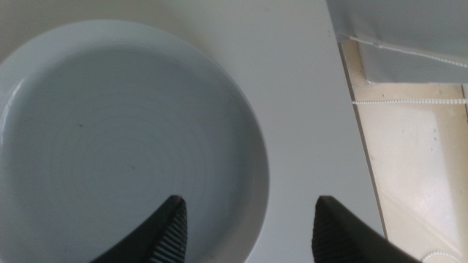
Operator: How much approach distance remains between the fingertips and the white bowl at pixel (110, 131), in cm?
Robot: 9.9 cm
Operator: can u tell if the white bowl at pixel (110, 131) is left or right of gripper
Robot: left
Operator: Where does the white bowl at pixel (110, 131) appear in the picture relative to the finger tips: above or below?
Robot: above
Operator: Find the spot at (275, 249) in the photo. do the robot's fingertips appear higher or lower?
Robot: higher
